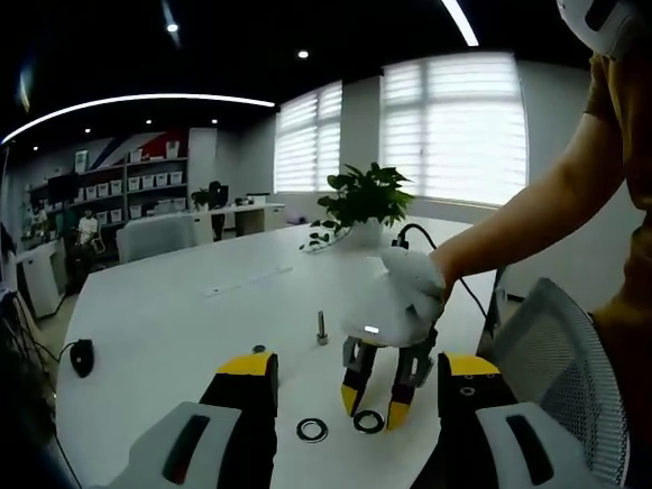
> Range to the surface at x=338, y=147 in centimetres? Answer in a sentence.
The surface at x=338, y=147 sits about 323 centimeters away.
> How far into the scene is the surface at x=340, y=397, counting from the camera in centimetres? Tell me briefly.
Around 26 centimeters.
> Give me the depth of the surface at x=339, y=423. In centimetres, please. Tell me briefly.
22 centimeters.
